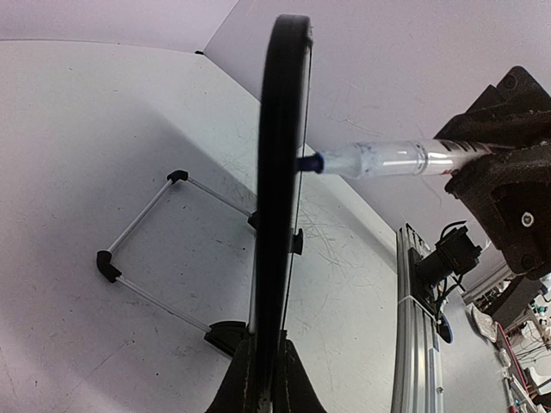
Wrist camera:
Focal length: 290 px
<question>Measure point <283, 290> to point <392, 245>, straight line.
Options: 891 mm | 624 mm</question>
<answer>624 mm</answer>
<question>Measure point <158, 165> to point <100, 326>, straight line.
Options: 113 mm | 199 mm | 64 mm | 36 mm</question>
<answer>199 mm</answer>
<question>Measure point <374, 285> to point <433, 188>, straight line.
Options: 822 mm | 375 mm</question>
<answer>375 mm</answer>
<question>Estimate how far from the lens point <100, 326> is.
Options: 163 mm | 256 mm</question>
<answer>163 mm</answer>
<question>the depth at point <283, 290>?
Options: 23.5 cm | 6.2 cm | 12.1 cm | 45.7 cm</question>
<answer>6.2 cm</answer>
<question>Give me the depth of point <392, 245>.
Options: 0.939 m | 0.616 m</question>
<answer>0.616 m</answer>
